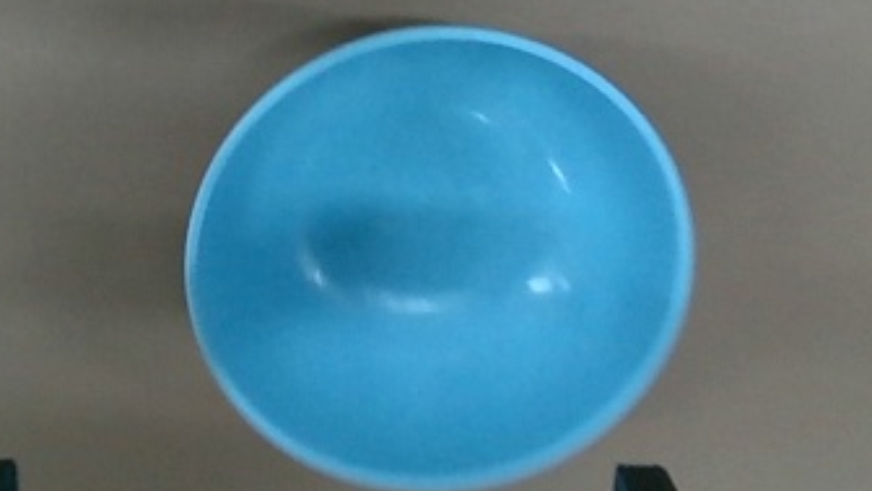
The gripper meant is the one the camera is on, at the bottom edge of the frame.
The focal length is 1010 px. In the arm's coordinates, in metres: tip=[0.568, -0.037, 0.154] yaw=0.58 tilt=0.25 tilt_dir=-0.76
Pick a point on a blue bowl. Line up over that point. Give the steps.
Blue bowl: at (442, 255)
Where the gripper would land: (320, 170)
Error right in the picture ≈ 0.035 m
Error up in the picture ≈ -0.032 m
Picture right, in the arm's axes = (cos(yaw), sin(yaw)) = (cos(0.58), sin(0.58)) = (0.836, 0.548)
Picture up, in the arm's axes = (-sin(yaw), cos(yaw)) = (-0.548, 0.836)
Move = error right × picture right + error up × picture up = 0.035 × (0.836, 0.548) + (-0.032) × (-0.548, 0.836) = (0.047, -0.008) m
Target = tip + move = (0.568, -0.037) + (0.047, -0.008) = (0.615, -0.045) m
Distance to move = √(0.047² + (-0.008)²) = 0.048 m
Lined up to begin with (within 0.02 m)? 0.048 ≥ 0.02, so no
